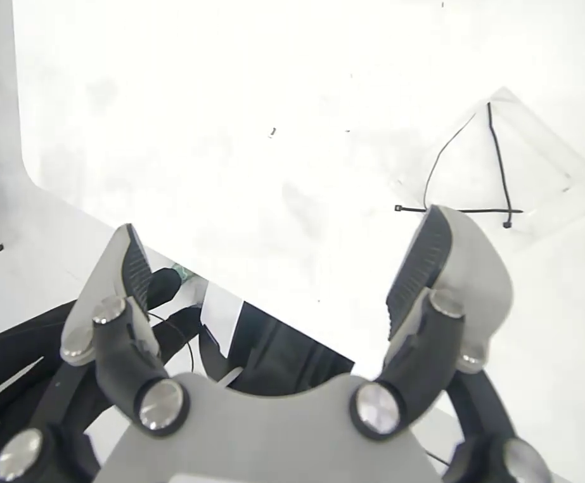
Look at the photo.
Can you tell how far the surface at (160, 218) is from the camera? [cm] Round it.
Its depth is about 38 cm.
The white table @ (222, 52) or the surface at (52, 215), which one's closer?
Closer: the white table @ (222, 52)
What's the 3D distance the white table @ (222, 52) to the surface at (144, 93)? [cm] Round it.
They're about 12 cm apart.
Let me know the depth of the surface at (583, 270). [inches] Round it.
The depth is 9 in.
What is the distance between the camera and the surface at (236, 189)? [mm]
Roughly 316 mm.
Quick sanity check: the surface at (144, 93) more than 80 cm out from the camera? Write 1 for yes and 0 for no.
0
